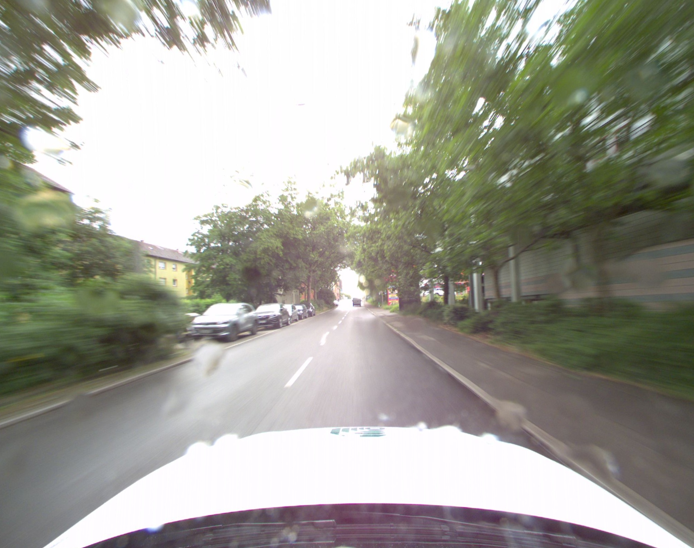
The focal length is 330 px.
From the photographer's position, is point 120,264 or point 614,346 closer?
point 614,346

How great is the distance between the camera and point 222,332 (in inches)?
548

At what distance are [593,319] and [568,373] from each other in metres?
2.57

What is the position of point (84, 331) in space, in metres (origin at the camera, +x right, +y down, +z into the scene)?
(-4.92, 1.08, 6.29)

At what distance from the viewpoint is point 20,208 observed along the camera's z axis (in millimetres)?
6174

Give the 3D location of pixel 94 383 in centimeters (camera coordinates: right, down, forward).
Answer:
(-471, 203, 618)

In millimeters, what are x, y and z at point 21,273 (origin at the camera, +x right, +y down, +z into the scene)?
(-5140, 0, 5384)

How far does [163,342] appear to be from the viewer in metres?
9.49

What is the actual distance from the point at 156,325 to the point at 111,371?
122cm

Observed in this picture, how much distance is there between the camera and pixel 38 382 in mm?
5603

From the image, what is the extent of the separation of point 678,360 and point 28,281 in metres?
9.70

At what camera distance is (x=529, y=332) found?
833 centimetres

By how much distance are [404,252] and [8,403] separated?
18639 millimetres

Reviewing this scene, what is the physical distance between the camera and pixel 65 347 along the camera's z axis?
592 cm

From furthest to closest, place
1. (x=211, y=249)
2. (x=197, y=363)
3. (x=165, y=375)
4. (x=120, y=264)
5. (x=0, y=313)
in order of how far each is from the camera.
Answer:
(x=211, y=249)
(x=120, y=264)
(x=197, y=363)
(x=165, y=375)
(x=0, y=313)

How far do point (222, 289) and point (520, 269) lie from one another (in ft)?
95.1

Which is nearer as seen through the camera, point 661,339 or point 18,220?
point 661,339

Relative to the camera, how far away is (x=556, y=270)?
21.5 m

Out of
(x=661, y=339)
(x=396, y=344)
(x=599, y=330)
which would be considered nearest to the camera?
(x=661, y=339)

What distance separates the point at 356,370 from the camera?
23.7ft

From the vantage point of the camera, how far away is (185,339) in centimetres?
1179

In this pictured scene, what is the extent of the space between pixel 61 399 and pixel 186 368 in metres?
2.83

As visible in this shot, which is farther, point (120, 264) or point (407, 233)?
point (120, 264)
